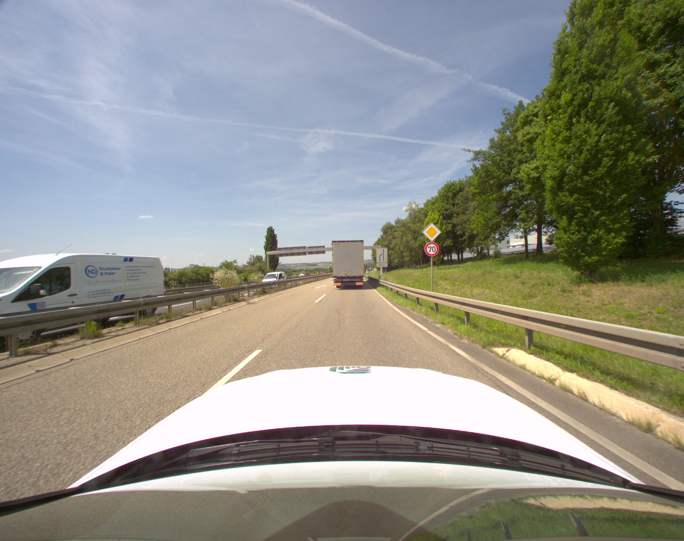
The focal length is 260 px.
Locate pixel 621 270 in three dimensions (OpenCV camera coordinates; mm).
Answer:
(10687, 66, 9951)

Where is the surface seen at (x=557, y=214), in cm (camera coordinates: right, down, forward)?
(738, -187, 895)

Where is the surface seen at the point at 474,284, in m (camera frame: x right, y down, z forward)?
(7.46, 0.89, 15.02)

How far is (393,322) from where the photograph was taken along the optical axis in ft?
24.7

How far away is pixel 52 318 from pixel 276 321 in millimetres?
4692

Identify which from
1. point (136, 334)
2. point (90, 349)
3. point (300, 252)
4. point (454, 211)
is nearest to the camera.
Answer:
point (90, 349)

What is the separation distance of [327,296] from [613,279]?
40.9 feet

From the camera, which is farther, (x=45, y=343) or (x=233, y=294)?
(x=233, y=294)

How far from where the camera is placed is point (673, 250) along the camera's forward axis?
471 inches

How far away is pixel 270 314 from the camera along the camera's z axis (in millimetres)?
9314

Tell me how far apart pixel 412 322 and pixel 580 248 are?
670 centimetres

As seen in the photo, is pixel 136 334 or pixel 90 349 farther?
pixel 136 334

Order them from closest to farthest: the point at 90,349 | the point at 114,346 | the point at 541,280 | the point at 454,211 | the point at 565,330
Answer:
1. the point at 565,330
2. the point at 90,349
3. the point at 114,346
4. the point at 541,280
5. the point at 454,211

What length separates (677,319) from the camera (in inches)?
215

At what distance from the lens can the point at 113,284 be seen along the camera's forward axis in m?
8.60

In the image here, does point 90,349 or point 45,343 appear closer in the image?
point 90,349

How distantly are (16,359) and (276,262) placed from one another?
57.9 metres

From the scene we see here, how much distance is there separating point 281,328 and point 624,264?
50.9ft

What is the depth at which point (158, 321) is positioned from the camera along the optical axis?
7617 millimetres

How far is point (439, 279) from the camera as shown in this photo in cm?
2025

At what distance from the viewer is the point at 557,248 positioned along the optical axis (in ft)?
30.2

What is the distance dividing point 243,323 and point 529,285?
10.9m

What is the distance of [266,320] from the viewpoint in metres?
8.17
